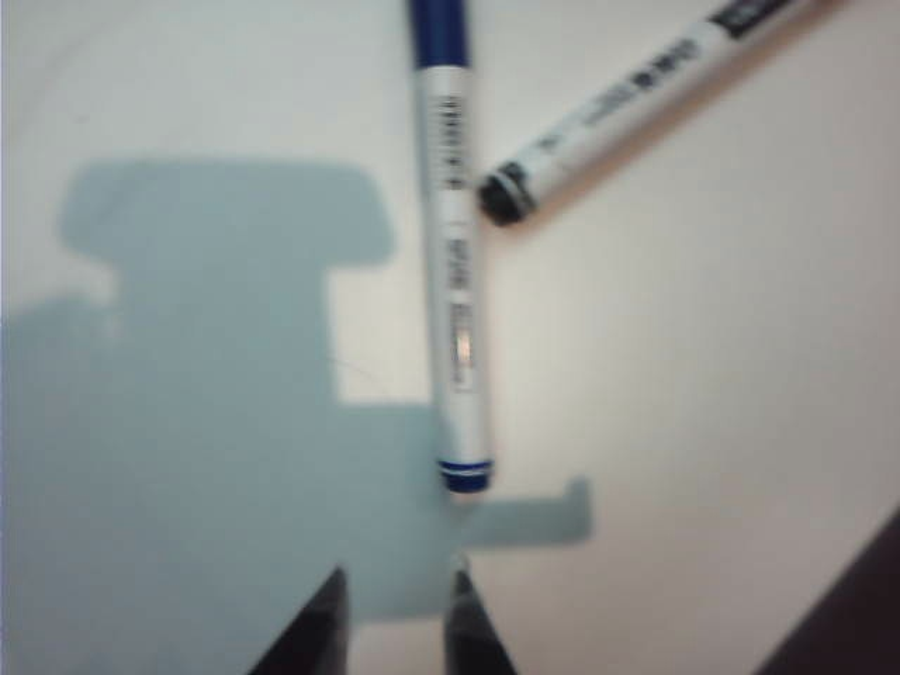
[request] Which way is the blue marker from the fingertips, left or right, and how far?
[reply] Right 0.2 inches.
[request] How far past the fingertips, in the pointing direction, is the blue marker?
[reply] 3.8 inches.
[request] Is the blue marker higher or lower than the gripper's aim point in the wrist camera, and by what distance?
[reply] Up 0.4 inches.
